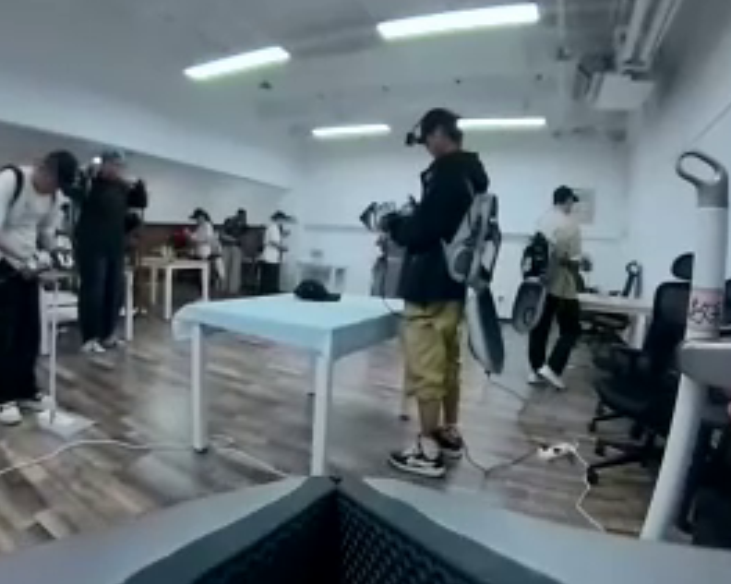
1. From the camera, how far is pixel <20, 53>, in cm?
299.4 centimetres
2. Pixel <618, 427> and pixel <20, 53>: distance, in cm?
607.4 centimetres
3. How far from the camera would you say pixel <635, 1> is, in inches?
92.4 inches
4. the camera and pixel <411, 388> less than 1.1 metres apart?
nope
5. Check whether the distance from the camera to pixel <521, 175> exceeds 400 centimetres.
yep
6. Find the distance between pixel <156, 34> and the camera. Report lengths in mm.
4132 millimetres
